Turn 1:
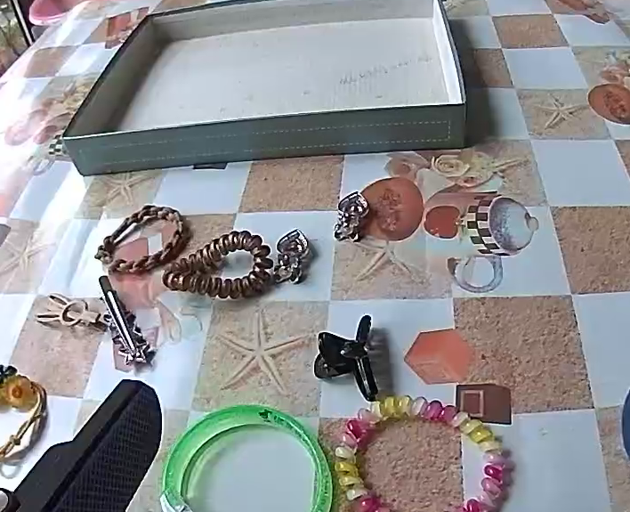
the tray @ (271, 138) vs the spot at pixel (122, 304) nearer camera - the spot at pixel (122, 304)
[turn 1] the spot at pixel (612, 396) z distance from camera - 22.4 centimetres
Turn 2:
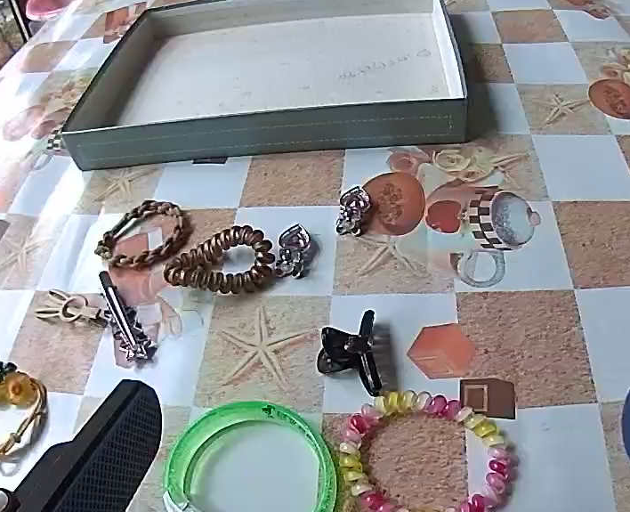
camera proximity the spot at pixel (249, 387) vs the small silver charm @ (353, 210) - the spot at pixel (249, 387)
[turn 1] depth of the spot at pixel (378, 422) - 23.8 centimetres
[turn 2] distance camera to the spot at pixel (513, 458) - 21.5 centimetres
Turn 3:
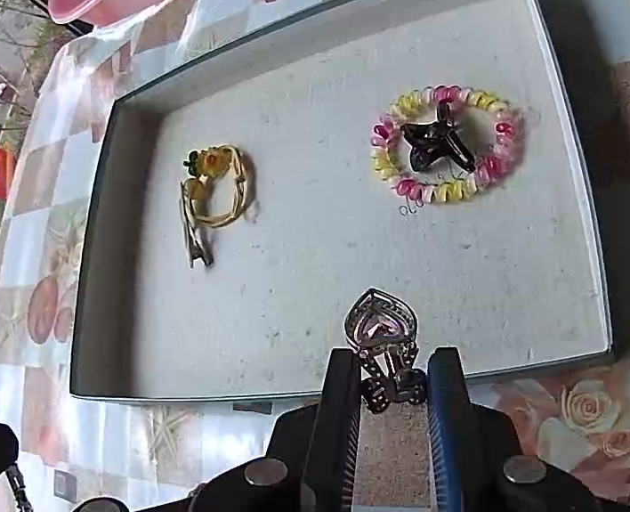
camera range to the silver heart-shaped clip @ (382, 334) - 12.9 centimetres
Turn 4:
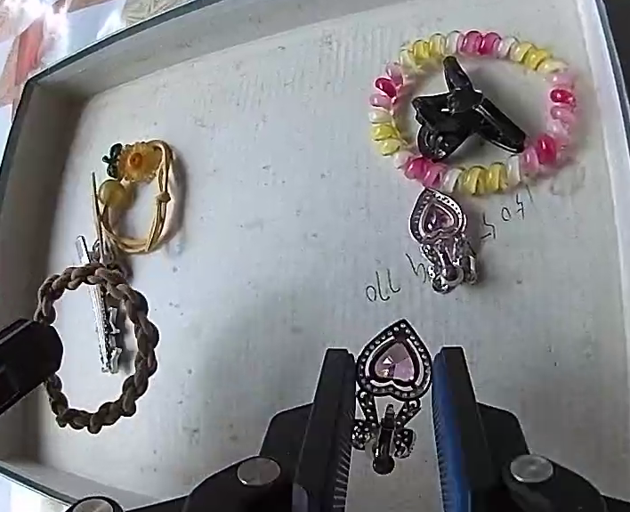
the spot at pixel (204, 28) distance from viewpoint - 23.4 centimetres
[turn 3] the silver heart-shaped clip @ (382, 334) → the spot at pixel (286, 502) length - 5.9 centimetres
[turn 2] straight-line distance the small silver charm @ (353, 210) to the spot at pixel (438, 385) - 11.8 centimetres
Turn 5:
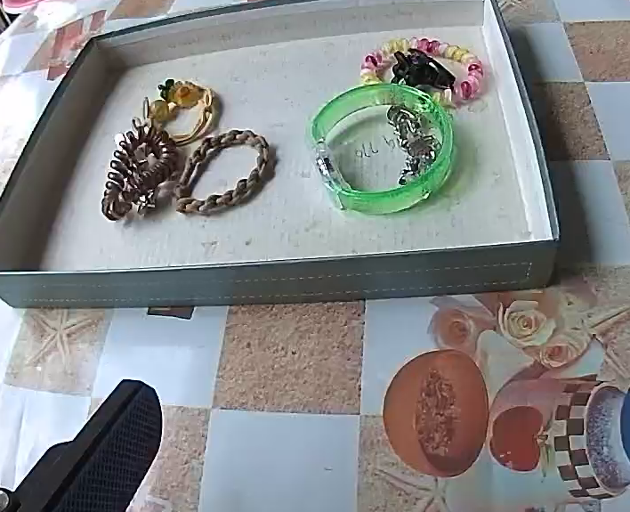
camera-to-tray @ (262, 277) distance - 22.8 centimetres
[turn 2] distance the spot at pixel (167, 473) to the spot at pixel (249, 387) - 5.8 centimetres
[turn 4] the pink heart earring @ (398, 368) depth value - 12.7 centimetres
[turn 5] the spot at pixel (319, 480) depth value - 20.1 centimetres
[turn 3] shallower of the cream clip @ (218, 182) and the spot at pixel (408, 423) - the spot at pixel (408, 423)
